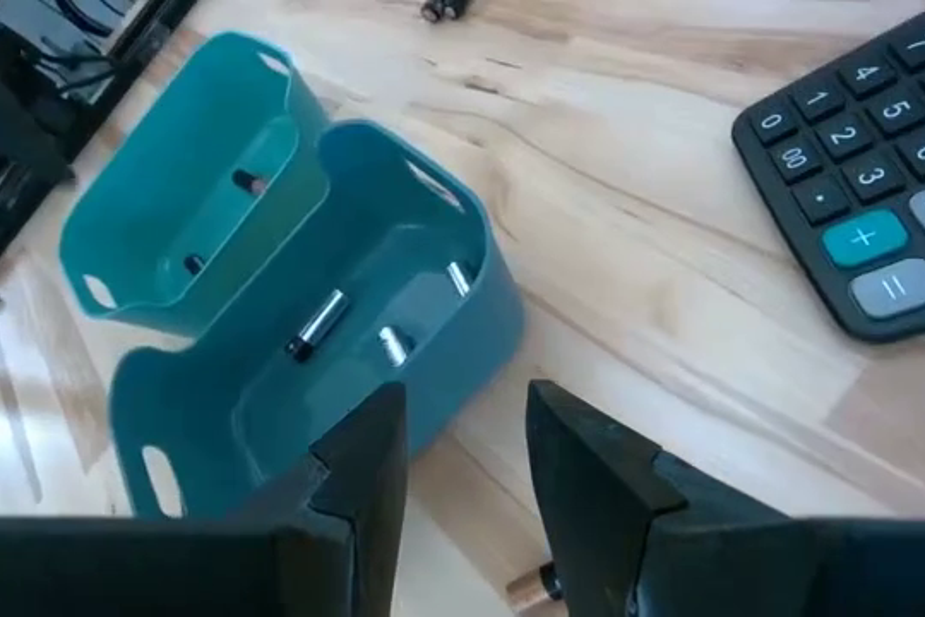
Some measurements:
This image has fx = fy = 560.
Q1. To get the black calculator over to the silver-and-black cylindrical battery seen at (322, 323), would it have to go right or left in the image?
Options: left | right
A1. left

Q2. Would the fingertips move past the black calculator with the gripper advancing 8 cm?
Options: No | Yes
A2. No

Q3. If the goal is to widen the gap to the black calculator, should the gripper travel up or down in the image?
Options: up | down
A3. down

Q4. relative to the black calculator, is the silver-and-black cylindrical battery down or up in the photo
Options: down | up
A4. down

